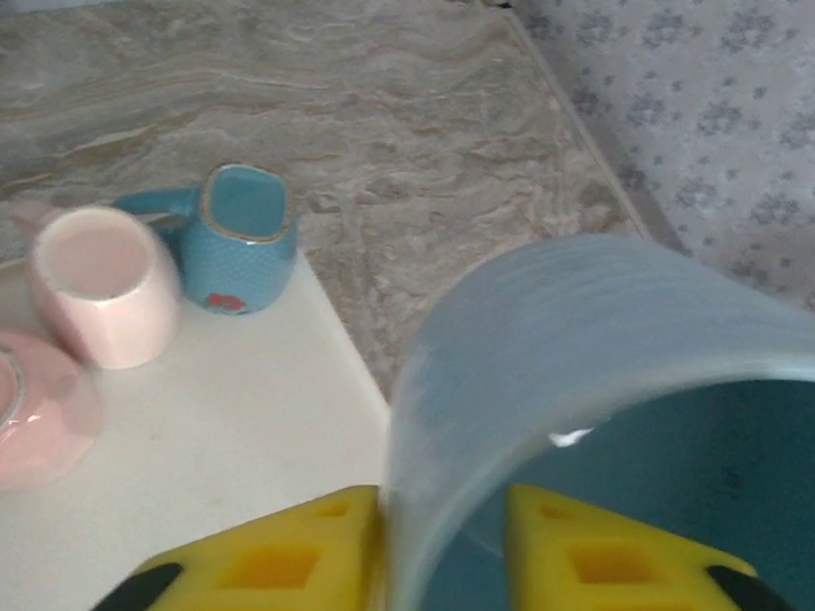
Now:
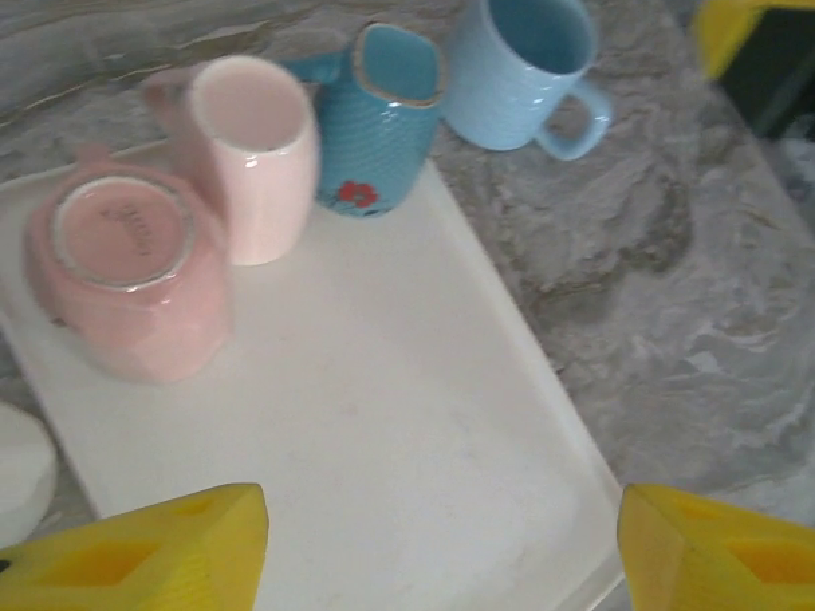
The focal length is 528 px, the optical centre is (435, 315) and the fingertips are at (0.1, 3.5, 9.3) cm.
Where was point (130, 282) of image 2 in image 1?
out of view
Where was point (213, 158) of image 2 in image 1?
[59, 305]
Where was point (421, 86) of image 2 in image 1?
[268, 221]
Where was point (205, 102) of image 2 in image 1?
[49, 257]
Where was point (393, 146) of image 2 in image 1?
[249, 269]
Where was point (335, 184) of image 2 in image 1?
[203, 294]
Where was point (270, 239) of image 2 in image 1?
[134, 351]
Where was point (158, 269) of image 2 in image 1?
out of view
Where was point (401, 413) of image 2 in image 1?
[266, 500]
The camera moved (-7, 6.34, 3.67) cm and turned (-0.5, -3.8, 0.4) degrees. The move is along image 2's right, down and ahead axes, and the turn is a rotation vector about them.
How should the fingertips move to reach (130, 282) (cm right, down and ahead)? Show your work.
Match in image 1: out of view, so can't triangulate
Estimated depth ~ 19.1 cm
Right of the camera ~ -11.2 cm
Down from the camera ~ -1.2 cm
Offset = (right, down, depth) - fingertips = (-11.2, -1.2, 19.1) - (0.1, 3.5, 9.3) = (-11.3, -4.7, 9.8) cm
Would the fingertips close on that exact spot? no
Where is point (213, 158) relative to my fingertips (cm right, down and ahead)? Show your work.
Match in image 1: (59, 305)
Lens distortion: small
Corrected for the turn = (59, 305) rotated by (0.5, 3.8, -0.4) degrees = (109, 303)
Shift in y = 303 - 158 = 145 px
Pixels from centre = 303 - 315 = -12 px
Depth = (focal length * move down - pixels from centre * move ahead) / shift = (528 * 6.34 - (-12) * 3.67) / 145 = (3347.52 - (-44.04)) / 145 = 3391.56 / 145 = 23.4 cm
Right of the camera = (x - centre x) * depth / focal length = (213 - 435) * 23.4 / 528 = -9.8 cm
Down from the camera = (y - centre y) * depth / focal length = (158 - 315) * 23.4 / 528 = -7.0 cm
Offset = (right, down, depth) - fingertips = (-9.8, -7.0, 23.4) - (0.1, 3.5, 9.3) = (-9.9, -10.5, 14.1) cm
Would the fingertips close on that exact spot? no
